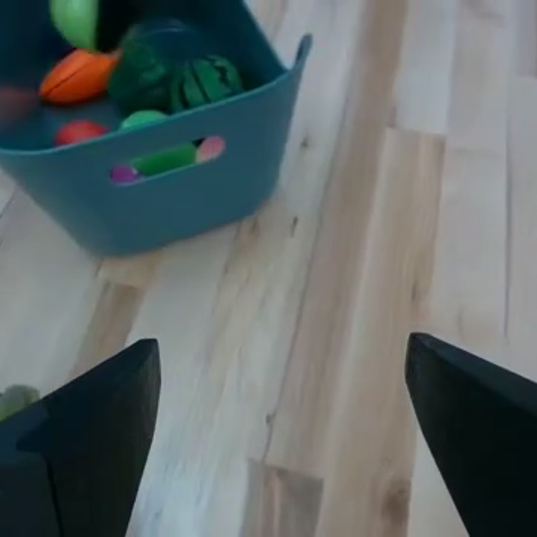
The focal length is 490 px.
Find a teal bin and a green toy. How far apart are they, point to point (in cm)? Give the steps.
Teal bin: pixel (123, 218), depth ≈ 28.4 cm
Green toy: pixel (206, 82), depth ≈ 33.5 cm
Offset across the image ≈ 11.0 cm
Depth offset = 33.5 − 28.4 = 5.1 cm
Total distance = √(offset across the image² + depth offset²) = √(11.0² + 5.1²) = 12.1 cm
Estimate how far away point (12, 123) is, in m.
0.321
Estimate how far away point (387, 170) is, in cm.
35.4
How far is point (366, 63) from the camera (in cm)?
41.4
